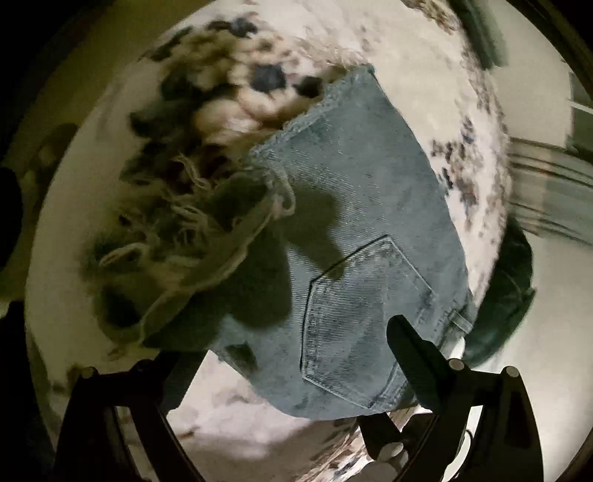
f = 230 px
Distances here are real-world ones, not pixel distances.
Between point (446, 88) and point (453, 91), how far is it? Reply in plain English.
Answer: distance from point (453, 91) to point (446, 88) is roughly 1.5 inches
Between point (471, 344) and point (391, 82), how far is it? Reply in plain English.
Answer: distance from point (391, 82) to point (471, 344) is roughly 52.8 inches
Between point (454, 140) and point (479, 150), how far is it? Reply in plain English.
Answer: distance from point (479, 150) to point (454, 140) is roughly 6.9 inches
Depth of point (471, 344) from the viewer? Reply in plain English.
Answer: The distance from the camera to point (471, 344) is 35.6 inches.
